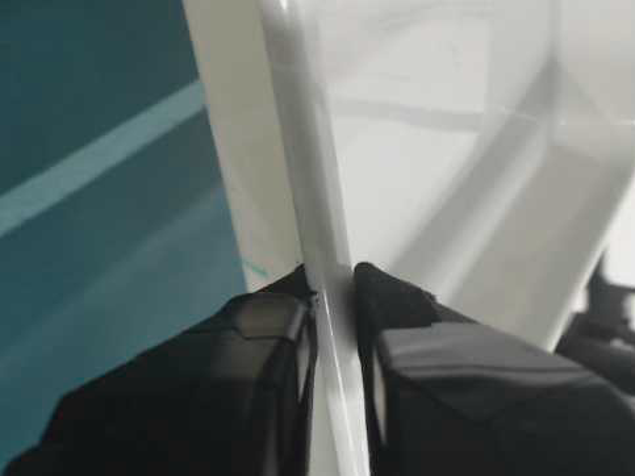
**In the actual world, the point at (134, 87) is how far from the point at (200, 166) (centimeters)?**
5.1

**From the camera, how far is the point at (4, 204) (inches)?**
10.9

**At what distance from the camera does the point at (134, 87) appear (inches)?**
12.5

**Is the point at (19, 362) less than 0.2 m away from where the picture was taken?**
no

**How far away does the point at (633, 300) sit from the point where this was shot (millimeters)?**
932

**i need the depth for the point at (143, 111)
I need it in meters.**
0.323

